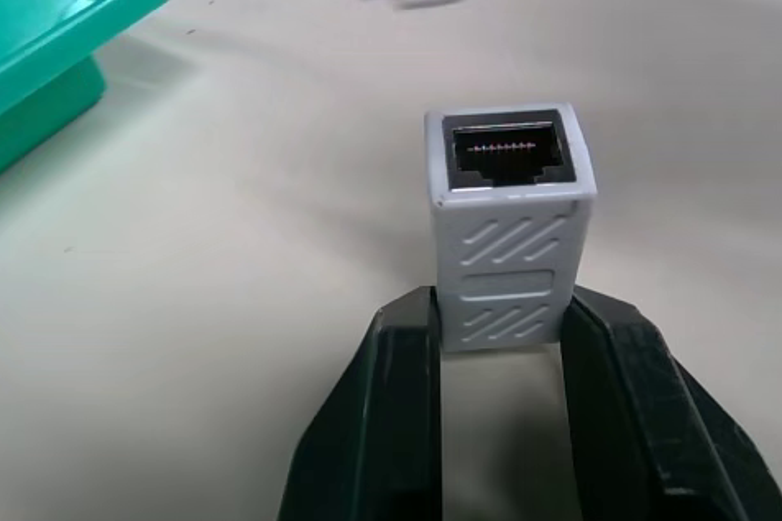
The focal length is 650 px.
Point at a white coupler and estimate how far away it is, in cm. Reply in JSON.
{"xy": [510, 207], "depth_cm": 8.2}
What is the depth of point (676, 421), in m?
0.066
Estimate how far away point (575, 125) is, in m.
0.087
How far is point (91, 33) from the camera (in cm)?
14.8
